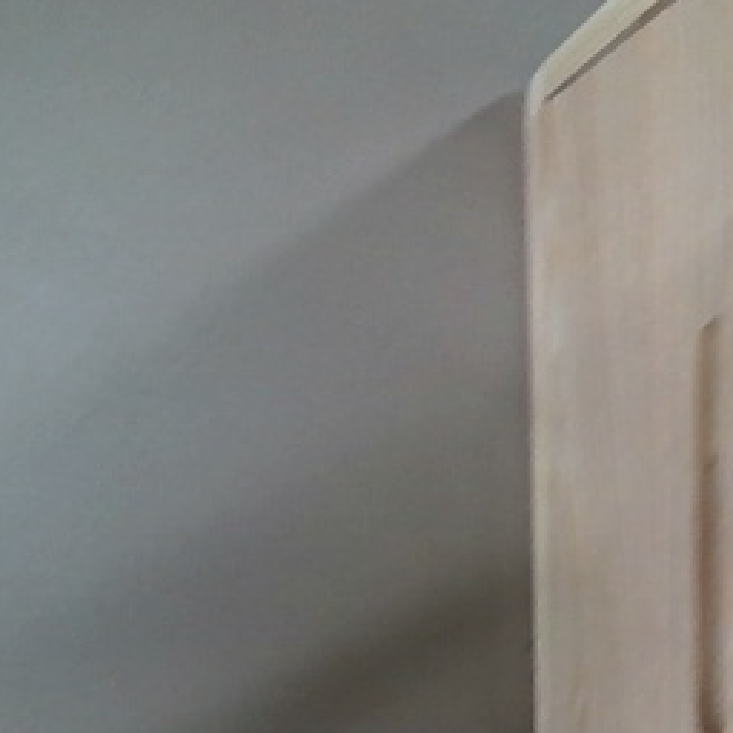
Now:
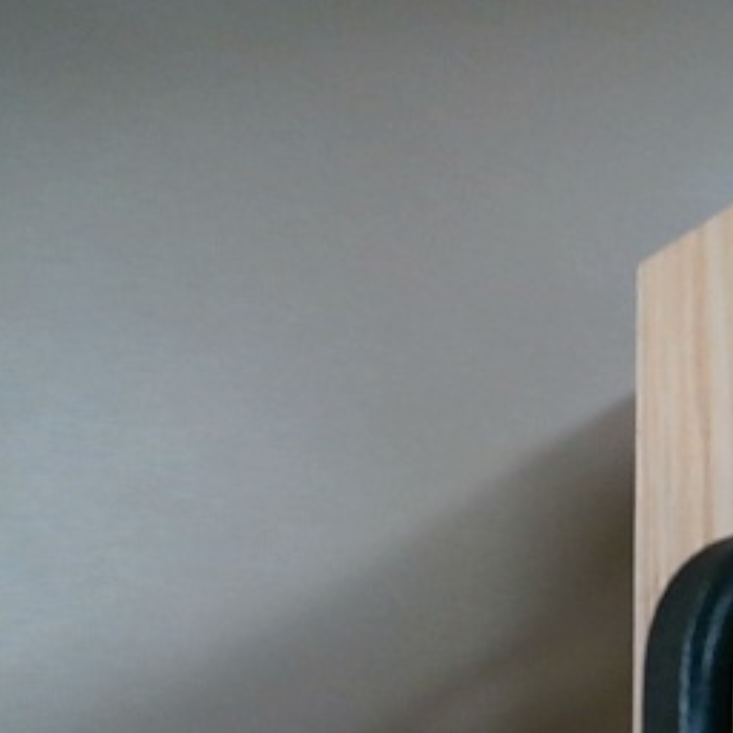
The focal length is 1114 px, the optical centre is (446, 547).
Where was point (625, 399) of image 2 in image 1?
[507, 106]
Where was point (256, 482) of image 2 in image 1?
[162, 192]
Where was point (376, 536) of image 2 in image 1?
[277, 241]
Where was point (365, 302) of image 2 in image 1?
[253, 16]
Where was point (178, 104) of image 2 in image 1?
out of view
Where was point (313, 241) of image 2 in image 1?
out of view
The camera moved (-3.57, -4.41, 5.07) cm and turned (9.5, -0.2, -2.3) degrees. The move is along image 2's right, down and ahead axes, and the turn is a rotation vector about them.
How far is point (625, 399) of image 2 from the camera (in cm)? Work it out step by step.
Match in image 1: (507, 106)
Lens distortion: small
Without the rotation = (507, 106) rotated by (-9.5, 0.2, 2.3) degrees = (521, 311)
Shift in x = 521 - 625 = -104 px
Pixels from centre = 521 - 446 = 75 px
Depth = (focal length · move right - pixels from centre · move ahead) / shift = (1114 · (-3.57) - 75 · 5.07) / (-104) = (-3976.98 - 380.25) / (-104) = -4357.23 / (-104) = 41.9 cm
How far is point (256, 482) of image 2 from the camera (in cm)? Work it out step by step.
Match in image 1: (162, 192)
Lens distortion: small
Without the rotation = (162, 192) rotated by (-9.5, 0.2, 2.3) degrees = (187, 377)
Shift in y = 377 - 482 = -105 px
Pixels from centre = 377 - 547 = -170 px
Depth = (focal length · move down - pixels from centre · move ahead) / shift = (1114 · (-4.41) - (-170) · 5.07) / (-105) = (-4912.74 - (-861.9)) / (-105) = -4050.84 / (-105) = 38.6 cm
